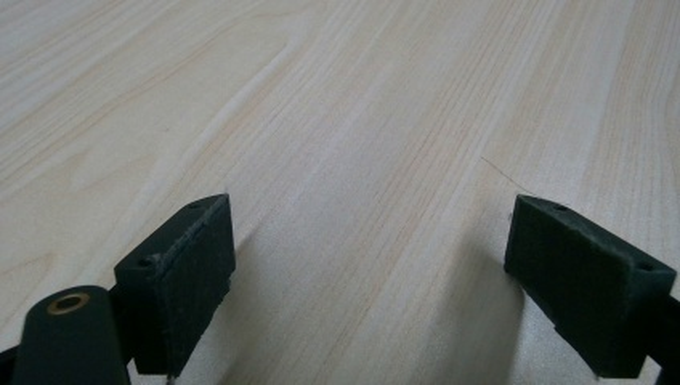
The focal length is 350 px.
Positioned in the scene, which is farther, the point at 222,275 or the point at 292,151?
the point at 292,151

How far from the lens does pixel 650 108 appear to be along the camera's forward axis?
0.131 metres

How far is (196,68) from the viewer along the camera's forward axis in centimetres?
14.1

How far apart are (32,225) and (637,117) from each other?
0.212 meters

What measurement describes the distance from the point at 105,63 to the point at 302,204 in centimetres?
10.6

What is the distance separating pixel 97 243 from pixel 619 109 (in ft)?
0.617

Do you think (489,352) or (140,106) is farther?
(140,106)

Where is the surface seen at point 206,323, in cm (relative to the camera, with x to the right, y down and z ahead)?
(-2.9, 2.8, 7.4)

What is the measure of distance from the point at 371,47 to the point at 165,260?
0.121 meters

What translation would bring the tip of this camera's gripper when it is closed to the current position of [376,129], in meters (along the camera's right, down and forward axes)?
(0.003, -0.031, 0.013)

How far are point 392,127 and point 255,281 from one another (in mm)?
71

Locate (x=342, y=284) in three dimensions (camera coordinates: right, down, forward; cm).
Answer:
(0.1, 2.6, 10.0)

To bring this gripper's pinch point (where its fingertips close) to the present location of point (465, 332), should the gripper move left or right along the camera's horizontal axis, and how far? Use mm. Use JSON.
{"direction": "right", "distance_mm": 25}

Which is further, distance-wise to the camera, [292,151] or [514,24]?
[514,24]

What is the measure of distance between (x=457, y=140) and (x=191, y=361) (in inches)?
4.25

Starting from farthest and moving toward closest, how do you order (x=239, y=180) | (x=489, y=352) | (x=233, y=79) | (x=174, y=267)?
(x=233, y=79), (x=239, y=180), (x=489, y=352), (x=174, y=267)

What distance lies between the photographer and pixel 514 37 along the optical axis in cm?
15.0

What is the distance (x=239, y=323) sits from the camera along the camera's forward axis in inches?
3.74

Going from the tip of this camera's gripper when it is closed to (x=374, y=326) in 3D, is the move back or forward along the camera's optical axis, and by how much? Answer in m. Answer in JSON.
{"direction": "back", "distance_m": 0.019}

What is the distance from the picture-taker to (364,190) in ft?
0.376

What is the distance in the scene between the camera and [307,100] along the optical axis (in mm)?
133

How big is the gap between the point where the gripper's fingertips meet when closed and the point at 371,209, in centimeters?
0.3

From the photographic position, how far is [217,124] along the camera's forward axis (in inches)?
5.01

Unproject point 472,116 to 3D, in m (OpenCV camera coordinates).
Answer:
(0.049, -0.028, 0.129)

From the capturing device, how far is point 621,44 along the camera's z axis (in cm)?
14.8

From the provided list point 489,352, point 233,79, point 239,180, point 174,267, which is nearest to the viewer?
point 174,267

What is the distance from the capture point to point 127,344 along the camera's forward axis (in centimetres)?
6.1
